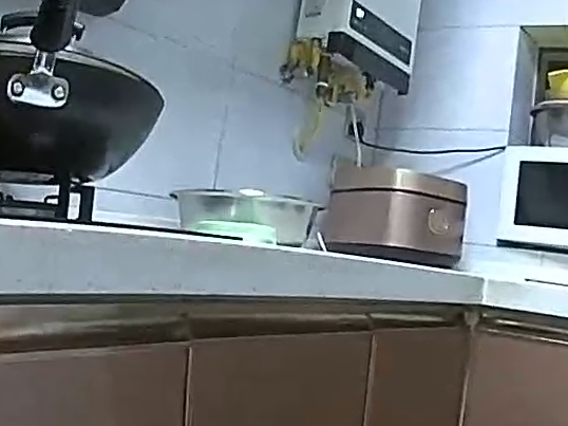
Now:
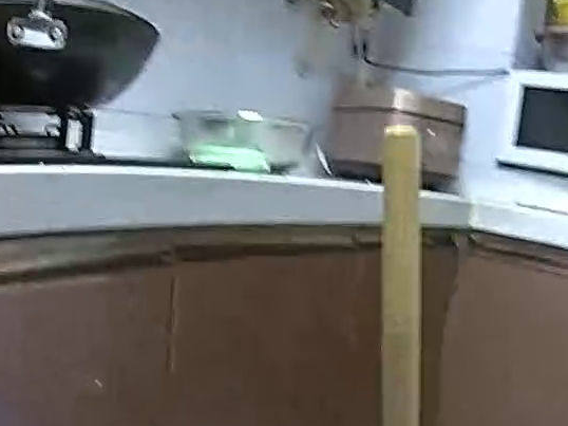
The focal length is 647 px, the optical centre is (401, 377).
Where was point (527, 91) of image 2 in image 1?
[525, 166]
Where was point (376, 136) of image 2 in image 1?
[378, 217]
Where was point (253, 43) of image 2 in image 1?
[250, 124]
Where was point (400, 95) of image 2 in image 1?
[400, 174]
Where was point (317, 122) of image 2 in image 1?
[318, 203]
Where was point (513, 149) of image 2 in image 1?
[514, 227]
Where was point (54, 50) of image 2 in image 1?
[55, 109]
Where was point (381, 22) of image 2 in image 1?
[377, 102]
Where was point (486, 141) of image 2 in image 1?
[486, 219]
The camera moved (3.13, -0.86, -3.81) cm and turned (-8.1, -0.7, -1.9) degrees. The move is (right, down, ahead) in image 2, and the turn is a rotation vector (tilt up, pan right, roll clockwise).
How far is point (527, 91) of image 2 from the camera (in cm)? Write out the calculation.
In image 1: (525, 166)
Lens distortion: too large to triangulate
Estimated depth ≈ 144.2 cm
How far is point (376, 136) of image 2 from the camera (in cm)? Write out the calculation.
In image 1: (378, 217)
Lens distortion: too large to triangulate
Estimated depth ≈ 131.3 cm
